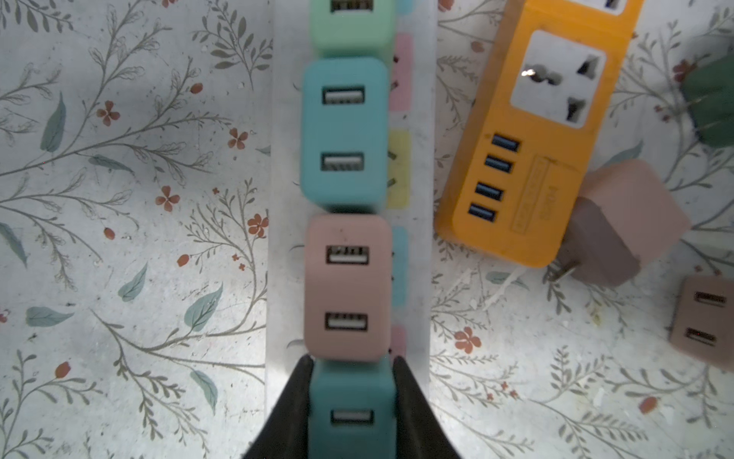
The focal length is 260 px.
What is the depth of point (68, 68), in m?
0.160
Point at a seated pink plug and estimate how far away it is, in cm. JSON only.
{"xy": [347, 286], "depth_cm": 6.9}
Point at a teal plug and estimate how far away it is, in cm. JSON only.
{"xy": [351, 417], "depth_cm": 6.8}
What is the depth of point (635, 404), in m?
0.142
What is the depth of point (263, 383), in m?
0.153
